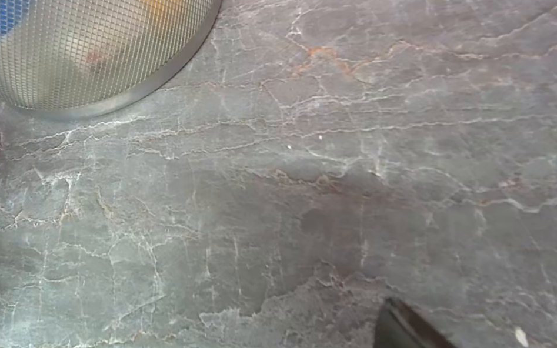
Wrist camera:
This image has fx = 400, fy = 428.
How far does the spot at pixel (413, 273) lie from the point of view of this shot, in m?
Measured from the camera, the spot at pixel (413, 273) is 0.218 m away.
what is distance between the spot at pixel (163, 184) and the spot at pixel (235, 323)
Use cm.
The distance separating the spot at pixel (163, 184) and the spot at pixel (235, 323) is roughly 8.0 cm.
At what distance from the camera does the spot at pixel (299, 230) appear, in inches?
The spot at pixel (299, 230) sits 8.9 in from the camera.
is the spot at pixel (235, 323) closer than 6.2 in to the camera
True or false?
false
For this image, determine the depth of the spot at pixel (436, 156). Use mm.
The camera sees the spot at pixel (436, 156) at a depth of 238 mm.
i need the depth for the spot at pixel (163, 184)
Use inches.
From the lens, the spot at pixel (163, 184) is about 9.2 in away.
